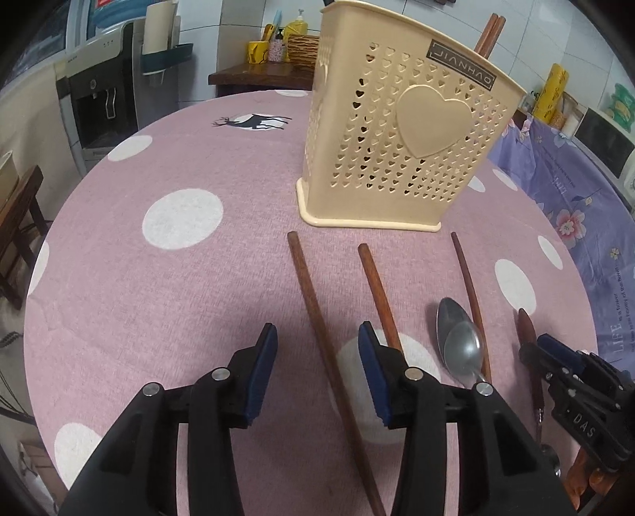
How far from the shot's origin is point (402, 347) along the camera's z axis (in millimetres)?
134

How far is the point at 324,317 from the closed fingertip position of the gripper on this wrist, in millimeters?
14

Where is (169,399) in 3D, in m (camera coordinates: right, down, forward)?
(-0.054, 0.048, 0.066)

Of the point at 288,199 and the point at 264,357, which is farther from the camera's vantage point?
the point at 288,199

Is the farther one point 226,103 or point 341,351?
point 226,103

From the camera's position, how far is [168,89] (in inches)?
22.01

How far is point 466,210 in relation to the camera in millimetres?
251

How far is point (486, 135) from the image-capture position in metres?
0.12

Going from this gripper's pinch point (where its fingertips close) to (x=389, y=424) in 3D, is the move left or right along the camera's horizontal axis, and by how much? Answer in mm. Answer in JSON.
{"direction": "right", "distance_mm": 24}

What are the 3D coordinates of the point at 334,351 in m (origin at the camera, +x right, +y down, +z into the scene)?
(0.009, 0.048, 0.131)

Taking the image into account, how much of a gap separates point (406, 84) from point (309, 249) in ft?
0.41

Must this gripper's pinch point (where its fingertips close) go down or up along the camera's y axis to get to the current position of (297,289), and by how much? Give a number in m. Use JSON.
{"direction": "up", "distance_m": 0.020}

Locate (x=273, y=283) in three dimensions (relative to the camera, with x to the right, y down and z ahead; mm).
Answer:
(-28, 11, 150)

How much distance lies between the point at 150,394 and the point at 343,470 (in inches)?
3.84

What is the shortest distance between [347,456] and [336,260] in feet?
0.41

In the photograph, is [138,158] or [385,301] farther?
[138,158]

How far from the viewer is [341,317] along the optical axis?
144 mm

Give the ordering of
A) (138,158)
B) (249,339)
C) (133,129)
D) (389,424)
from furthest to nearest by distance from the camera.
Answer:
(133,129) > (138,158) > (249,339) > (389,424)

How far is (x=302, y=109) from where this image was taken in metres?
0.35

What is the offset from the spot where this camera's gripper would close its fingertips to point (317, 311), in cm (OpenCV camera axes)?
(0.0, -0.8, 1.4)

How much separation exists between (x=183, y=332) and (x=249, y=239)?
78 mm

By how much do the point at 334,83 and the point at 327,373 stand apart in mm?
154

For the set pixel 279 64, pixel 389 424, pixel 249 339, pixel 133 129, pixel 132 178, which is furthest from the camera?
pixel 279 64

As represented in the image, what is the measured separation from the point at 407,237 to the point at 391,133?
95mm

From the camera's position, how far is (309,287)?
6.01 inches

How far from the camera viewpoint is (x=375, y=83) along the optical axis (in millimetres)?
97

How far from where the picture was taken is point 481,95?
0.320 ft
